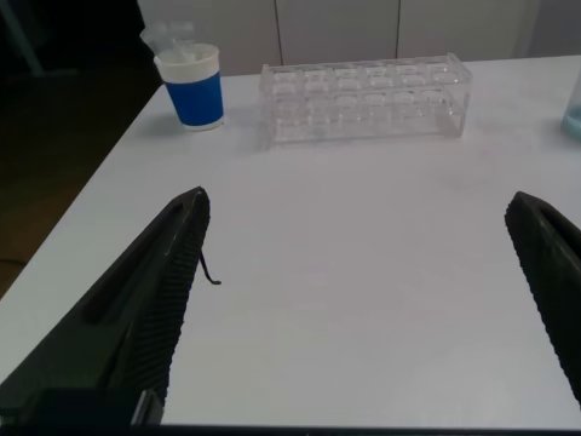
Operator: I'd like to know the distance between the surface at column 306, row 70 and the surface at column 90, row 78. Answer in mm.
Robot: Just about 2870 millimetres.
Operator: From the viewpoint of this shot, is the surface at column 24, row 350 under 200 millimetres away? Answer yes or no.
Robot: No
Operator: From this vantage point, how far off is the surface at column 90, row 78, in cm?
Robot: Close to 283.8 centimetres.
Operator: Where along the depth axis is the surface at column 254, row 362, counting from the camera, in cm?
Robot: Roughly 26.9 centimetres.
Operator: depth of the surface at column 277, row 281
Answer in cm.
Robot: About 31.9 centimetres from the camera.
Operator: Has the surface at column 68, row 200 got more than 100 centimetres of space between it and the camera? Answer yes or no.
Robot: Yes
